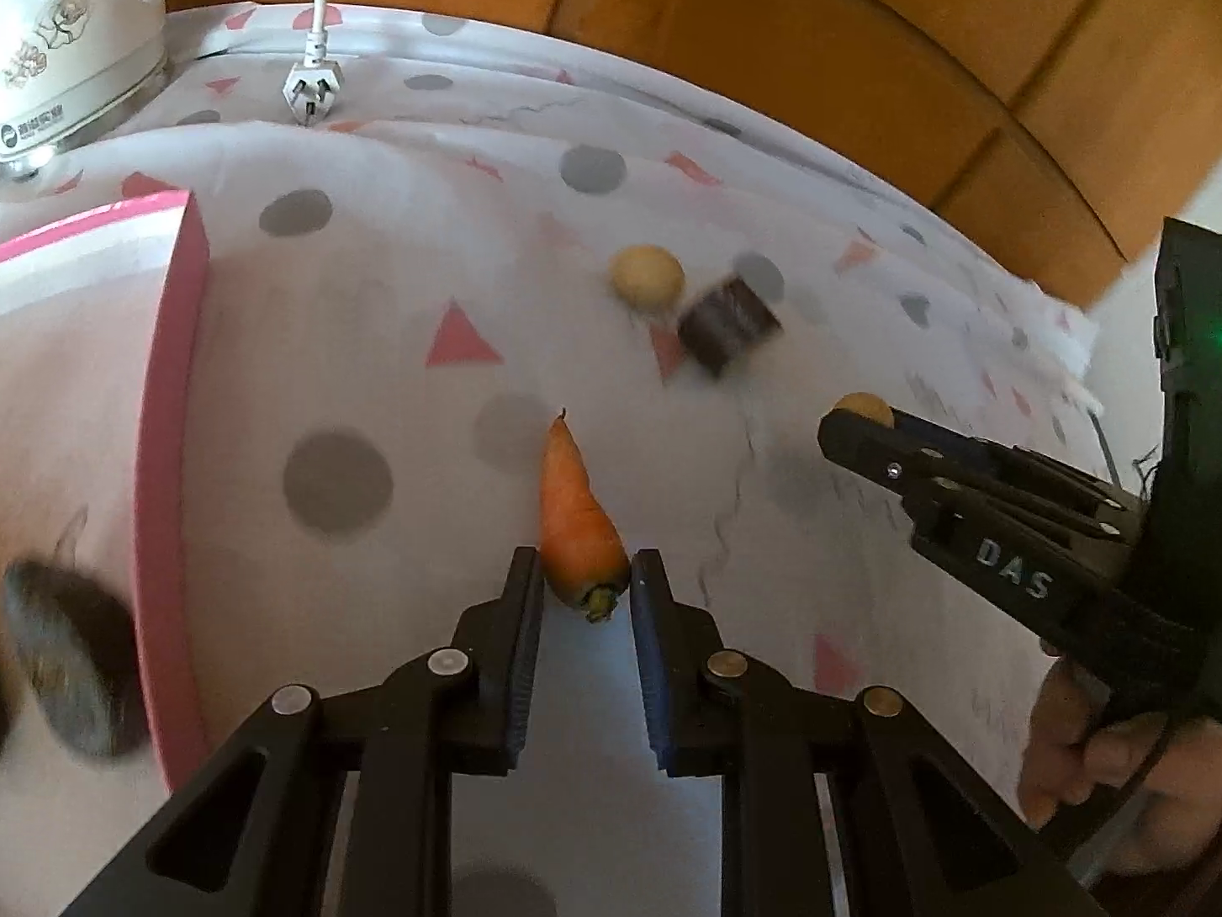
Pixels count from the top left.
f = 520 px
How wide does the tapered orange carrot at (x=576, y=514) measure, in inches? Around 0.7 in.
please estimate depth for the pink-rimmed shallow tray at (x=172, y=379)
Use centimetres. Around 10.7 cm.
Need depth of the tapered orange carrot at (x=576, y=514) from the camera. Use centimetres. Around 12.1 cm.
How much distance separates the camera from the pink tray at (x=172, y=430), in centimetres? Around 10.4 cm.
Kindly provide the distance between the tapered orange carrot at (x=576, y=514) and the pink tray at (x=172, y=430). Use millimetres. Around 109 mm.
